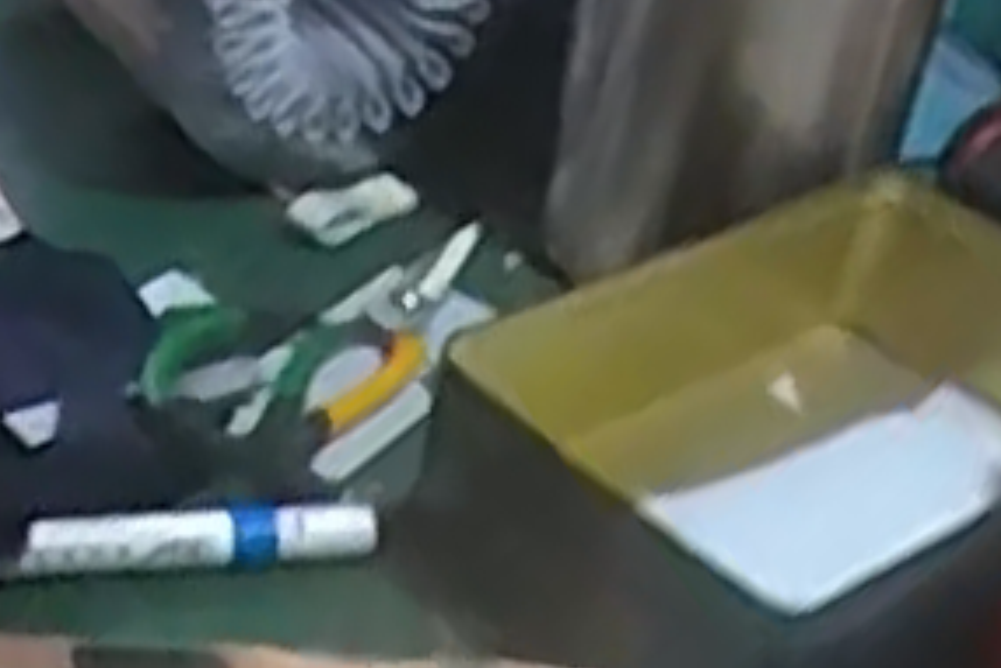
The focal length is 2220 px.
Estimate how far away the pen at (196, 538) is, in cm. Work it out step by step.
Edges: (21, 551), (378, 529)
Physical size across the view ~ 10.1 cm
Apparent size = sqrt((378 - 21)**2 + (551 - 529)**2) = 358 px
Depth = focal length * physical size / apparent size = 2220 * 10.1 / 358 = 62.6 cm
